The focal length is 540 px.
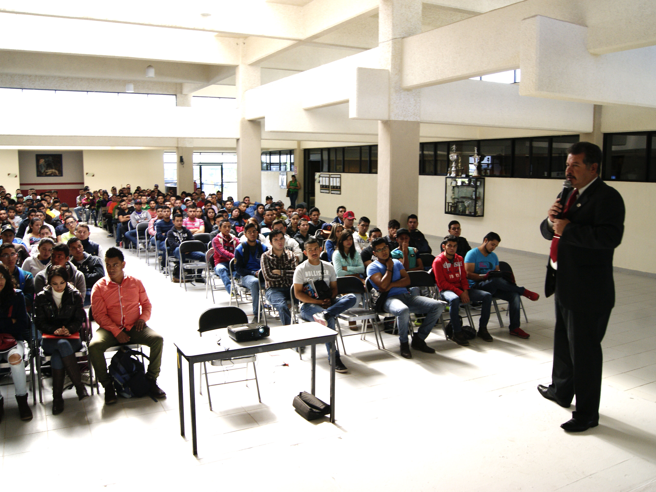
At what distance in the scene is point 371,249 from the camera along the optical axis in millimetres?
7257

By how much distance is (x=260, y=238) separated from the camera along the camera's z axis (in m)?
8.65

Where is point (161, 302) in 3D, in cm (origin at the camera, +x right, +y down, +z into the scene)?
(-256, 86, 827)

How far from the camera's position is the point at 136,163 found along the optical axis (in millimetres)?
25347

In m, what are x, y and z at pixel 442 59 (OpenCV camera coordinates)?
(1.63, -2.65, 7.75)

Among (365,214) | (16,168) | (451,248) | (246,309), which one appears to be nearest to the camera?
(451,248)

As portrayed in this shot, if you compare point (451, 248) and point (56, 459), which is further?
point (451, 248)

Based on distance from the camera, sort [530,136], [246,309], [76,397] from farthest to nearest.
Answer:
[530,136], [246,309], [76,397]

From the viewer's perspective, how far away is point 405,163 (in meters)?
9.39

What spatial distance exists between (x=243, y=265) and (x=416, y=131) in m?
3.93

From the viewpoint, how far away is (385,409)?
462 cm

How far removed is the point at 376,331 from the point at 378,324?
0.33m

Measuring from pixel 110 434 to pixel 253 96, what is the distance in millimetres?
11791

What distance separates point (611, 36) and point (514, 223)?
789 cm

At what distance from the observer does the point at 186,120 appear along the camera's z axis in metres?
15.1

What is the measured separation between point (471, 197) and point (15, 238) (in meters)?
10.7

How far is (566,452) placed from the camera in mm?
3952

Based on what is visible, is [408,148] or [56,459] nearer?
[56,459]

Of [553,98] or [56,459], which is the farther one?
[553,98]

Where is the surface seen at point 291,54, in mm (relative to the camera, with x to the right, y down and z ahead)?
(-1041, -5506, 15527)

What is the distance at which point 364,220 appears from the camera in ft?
29.2

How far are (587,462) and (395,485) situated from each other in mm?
1400

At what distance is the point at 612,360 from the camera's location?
232 inches
